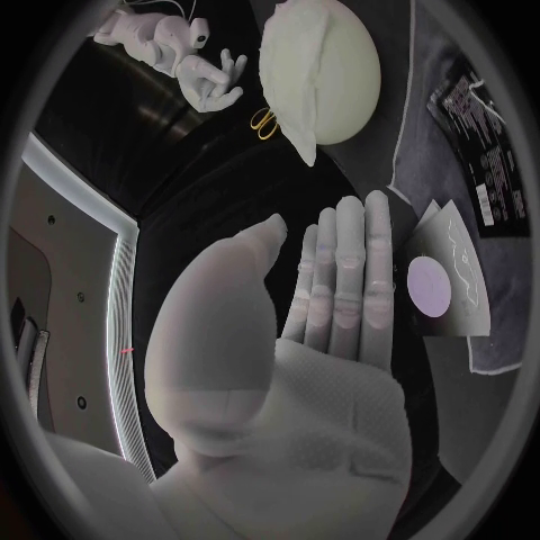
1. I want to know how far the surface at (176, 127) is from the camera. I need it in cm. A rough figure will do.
76 centimetres.
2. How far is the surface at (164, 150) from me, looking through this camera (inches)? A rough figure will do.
I'd say 33 inches.
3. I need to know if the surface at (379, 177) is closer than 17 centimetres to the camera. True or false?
False
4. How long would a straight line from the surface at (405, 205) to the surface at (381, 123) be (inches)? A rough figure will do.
Straight line: 4 inches.
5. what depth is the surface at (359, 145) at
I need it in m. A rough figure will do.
Approximately 0.22 metres.
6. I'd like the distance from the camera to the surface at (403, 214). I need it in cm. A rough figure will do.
Approximately 19 centimetres.
